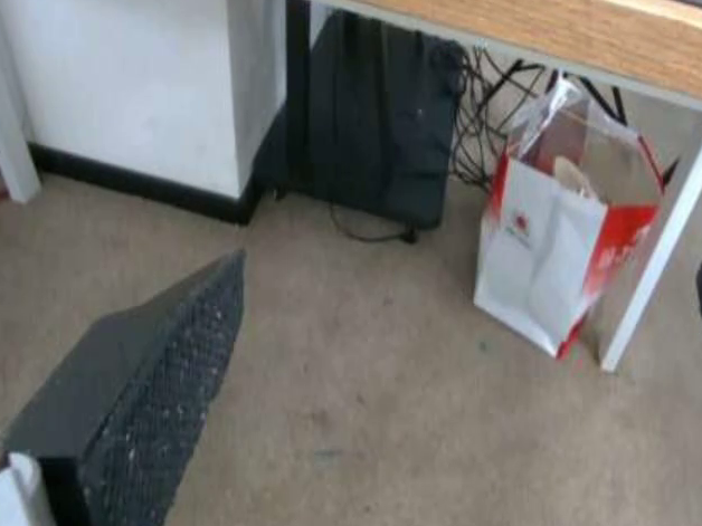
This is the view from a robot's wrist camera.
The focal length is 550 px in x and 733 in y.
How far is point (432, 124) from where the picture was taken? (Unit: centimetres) 135.5
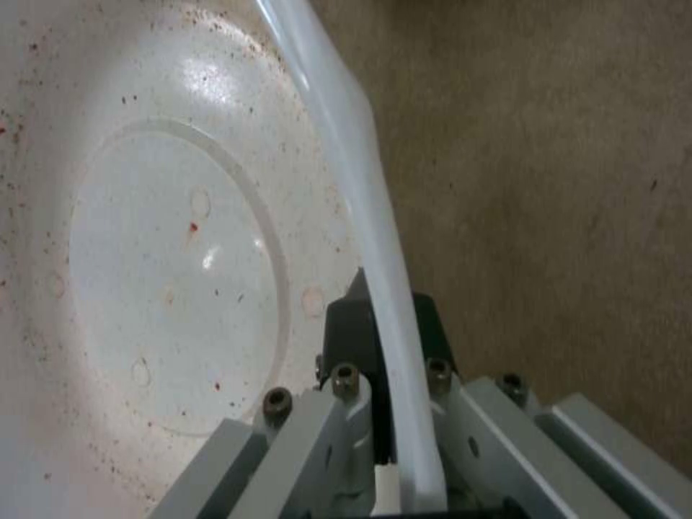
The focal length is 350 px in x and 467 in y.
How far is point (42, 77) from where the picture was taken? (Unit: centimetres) 15.4
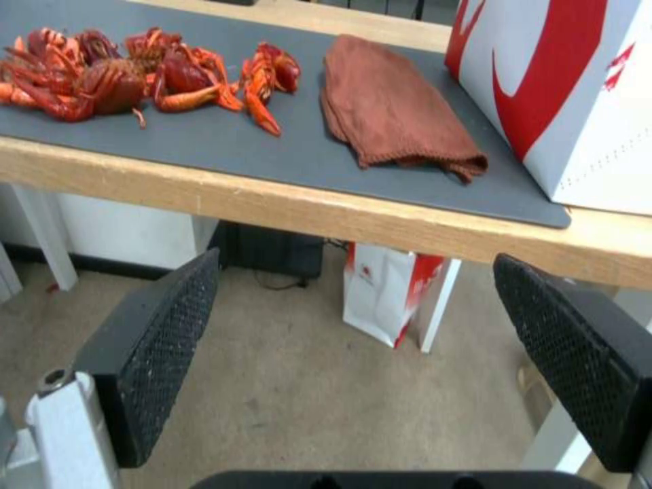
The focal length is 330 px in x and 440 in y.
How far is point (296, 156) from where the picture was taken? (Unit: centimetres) 26.0
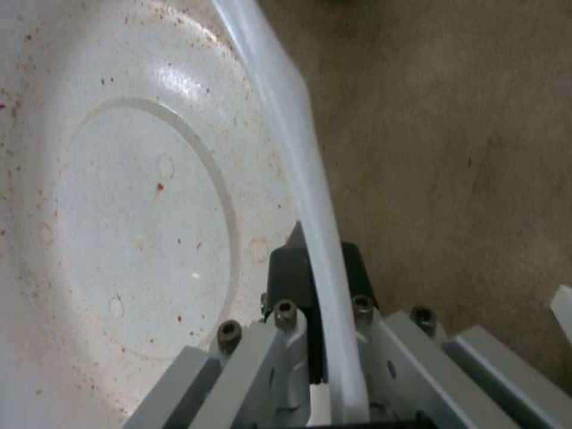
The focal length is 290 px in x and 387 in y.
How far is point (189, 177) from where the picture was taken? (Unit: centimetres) 15.7
